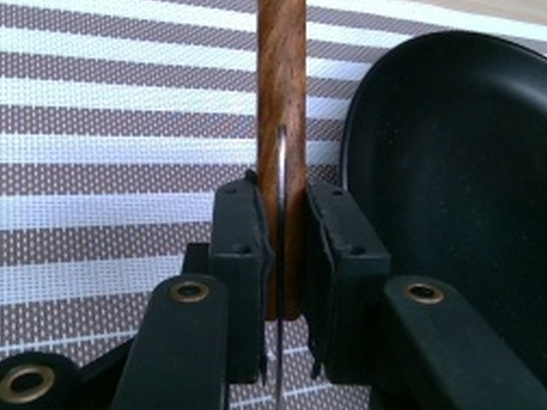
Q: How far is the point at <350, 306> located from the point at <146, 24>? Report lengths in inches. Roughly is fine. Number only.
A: 6
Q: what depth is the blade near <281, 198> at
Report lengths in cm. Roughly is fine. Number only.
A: 10
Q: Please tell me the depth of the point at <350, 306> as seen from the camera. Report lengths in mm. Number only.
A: 81
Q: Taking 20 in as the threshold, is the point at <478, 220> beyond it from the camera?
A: no
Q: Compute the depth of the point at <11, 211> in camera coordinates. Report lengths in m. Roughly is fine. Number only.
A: 0.14
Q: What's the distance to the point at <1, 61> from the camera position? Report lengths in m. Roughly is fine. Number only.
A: 0.16
